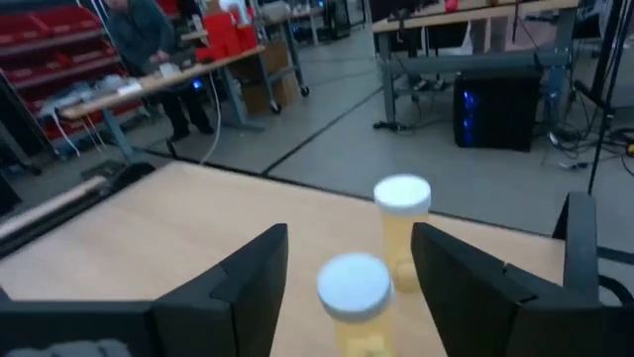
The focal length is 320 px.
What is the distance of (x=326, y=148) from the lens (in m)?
2.676

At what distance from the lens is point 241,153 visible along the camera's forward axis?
2.927 meters

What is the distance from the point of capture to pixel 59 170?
11.395 feet

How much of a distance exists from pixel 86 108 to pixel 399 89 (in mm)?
2382

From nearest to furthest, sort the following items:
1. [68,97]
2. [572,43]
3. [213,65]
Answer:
1. [572,43]
2. [68,97]
3. [213,65]

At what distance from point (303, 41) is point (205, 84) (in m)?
2.712

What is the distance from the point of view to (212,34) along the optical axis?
2.779m

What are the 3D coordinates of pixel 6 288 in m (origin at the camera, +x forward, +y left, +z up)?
(0.251, 0.246, -0.085)

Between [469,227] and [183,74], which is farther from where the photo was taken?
[183,74]

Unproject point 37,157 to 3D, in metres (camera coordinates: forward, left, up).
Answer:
(3.698, 3.281, 0.266)

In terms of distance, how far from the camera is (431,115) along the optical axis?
276.9 centimetres

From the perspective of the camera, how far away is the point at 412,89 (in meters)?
2.714

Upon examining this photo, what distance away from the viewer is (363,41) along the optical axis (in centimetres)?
549.1

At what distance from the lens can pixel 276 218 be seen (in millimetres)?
259

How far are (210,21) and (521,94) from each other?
8.049 ft

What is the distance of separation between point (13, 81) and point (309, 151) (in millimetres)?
3283

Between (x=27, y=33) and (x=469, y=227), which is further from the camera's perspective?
(x=27, y=33)

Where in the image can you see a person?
(149, 45)
